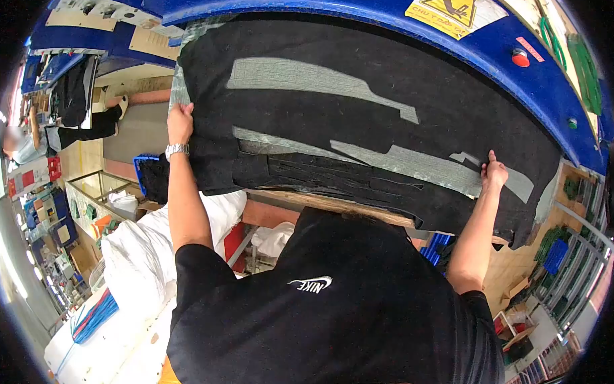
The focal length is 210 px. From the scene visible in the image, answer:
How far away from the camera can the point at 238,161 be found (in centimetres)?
51.4

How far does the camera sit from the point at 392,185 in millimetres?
485

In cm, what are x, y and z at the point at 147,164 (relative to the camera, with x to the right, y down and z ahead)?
(-149.3, -25.9, 149.4)

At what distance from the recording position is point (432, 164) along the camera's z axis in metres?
0.452

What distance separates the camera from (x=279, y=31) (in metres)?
0.384

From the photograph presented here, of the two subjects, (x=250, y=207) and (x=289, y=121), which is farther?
(x=250, y=207)

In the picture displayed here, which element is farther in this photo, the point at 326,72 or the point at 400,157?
the point at 400,157

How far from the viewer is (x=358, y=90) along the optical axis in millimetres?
421

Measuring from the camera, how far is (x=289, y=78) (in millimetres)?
428

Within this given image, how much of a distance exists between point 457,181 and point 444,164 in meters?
0.070

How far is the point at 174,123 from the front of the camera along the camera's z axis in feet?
1.300

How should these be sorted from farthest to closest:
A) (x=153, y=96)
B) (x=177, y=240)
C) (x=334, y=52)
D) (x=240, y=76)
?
(x=153, y=96) > (x=240, y=76) > (x=334, y=52) > (x=177, y=240)

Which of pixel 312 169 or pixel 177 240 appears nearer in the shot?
pixel 177 240

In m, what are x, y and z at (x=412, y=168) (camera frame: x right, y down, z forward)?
(0.264, -0.059, 0.464)

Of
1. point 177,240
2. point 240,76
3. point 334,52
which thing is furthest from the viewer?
point 240,76

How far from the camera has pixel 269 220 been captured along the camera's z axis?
1705 millimetres

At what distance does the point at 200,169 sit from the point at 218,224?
2.241 feet

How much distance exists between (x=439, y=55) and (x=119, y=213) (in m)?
2.126

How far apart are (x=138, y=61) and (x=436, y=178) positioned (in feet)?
5.193

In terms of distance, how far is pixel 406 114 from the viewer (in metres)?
0.423

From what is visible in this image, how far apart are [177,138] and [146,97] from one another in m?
1.747

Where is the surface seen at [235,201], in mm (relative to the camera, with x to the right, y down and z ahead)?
(-459, 58, 1269)

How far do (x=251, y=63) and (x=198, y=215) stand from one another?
0.374m
